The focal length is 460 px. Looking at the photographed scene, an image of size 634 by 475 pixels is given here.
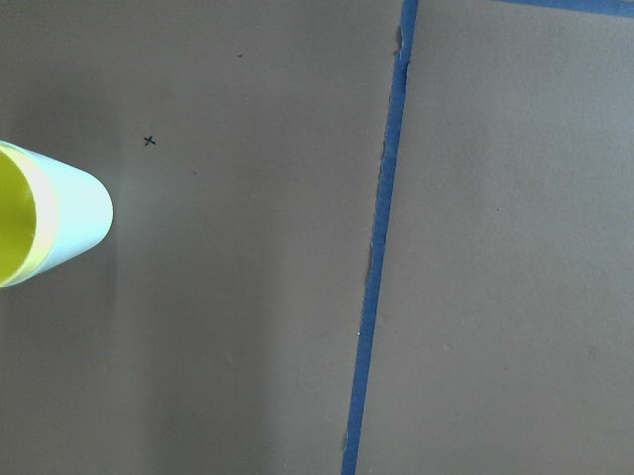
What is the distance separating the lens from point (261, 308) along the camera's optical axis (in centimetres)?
32.1

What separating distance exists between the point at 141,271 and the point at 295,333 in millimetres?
116

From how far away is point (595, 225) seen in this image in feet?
1.032

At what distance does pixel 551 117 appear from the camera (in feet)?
1.014

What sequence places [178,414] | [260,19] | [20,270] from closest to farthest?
[20,270]
[260,19]
[178,414]

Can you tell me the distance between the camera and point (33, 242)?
0.690 ft

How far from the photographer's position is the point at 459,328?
321 millimetres

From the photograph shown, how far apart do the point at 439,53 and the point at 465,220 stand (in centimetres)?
11.3

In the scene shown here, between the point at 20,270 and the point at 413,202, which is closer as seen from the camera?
the point at 20,270

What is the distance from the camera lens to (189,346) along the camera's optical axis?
324 mm

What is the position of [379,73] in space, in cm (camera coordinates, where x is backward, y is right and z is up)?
(-30.8, 4.1, 10.9)

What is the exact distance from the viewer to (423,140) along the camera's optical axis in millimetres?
311

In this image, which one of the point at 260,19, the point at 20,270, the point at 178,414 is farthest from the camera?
the point at 178,414

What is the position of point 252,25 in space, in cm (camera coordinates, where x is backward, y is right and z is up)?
(-30.6, -4.4, 14.1)

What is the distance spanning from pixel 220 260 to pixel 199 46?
0.479 ft

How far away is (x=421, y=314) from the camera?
320 mm

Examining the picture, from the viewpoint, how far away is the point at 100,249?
0.319 metres

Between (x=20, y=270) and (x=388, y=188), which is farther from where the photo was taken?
(x=388, y=188)

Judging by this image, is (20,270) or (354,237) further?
(354,237)

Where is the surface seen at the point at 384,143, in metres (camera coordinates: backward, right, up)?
(-0.311, 0.045, 0.063)

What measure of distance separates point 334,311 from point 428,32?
200 mm

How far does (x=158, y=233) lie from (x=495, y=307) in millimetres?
240

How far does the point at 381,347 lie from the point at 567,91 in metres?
0.215
